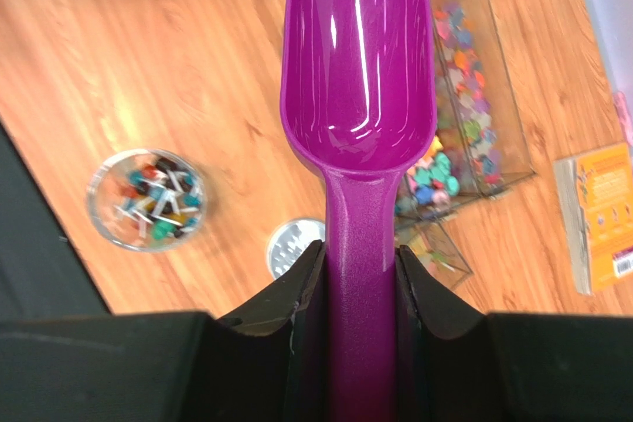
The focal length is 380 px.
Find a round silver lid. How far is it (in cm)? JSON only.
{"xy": [302, 230], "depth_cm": 42.3}
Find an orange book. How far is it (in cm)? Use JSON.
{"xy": [594, 173], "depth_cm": 53.4}
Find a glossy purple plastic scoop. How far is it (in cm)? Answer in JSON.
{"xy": [357, 84], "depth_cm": 13.4}
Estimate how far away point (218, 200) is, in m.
0.403
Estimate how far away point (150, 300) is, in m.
0.387
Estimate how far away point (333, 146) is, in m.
0.130
